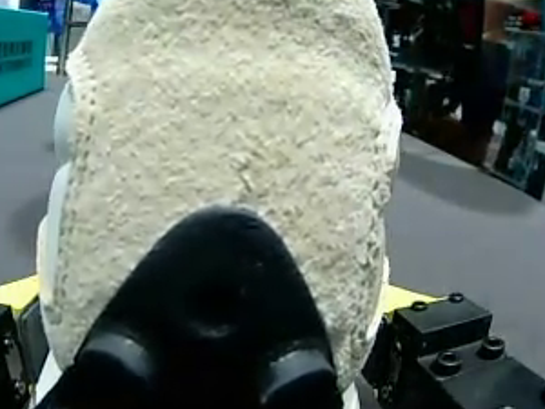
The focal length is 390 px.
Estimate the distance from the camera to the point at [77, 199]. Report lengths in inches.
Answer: 2.3
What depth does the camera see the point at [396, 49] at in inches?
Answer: 98.0
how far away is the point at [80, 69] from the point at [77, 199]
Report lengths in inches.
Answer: 0.9
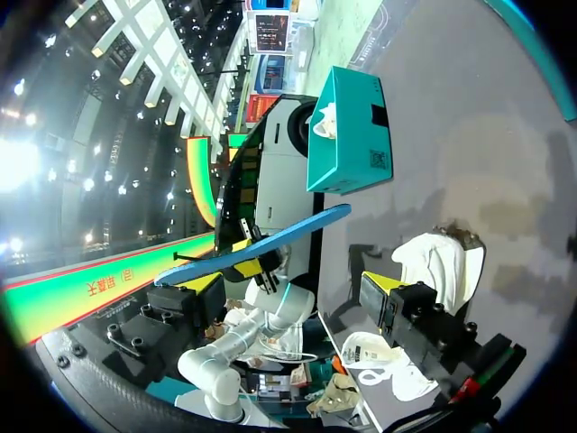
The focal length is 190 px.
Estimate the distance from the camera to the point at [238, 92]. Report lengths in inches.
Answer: 270.2
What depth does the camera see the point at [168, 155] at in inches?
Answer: 227.3
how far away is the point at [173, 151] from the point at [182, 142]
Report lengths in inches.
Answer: 21.8
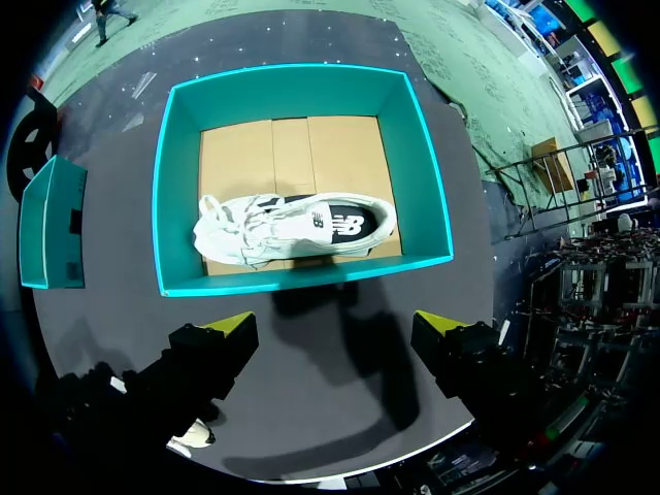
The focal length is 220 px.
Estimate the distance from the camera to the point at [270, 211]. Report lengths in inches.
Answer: 10.6
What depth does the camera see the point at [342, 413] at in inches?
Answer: 13.8
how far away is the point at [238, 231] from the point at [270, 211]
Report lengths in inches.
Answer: 1.9
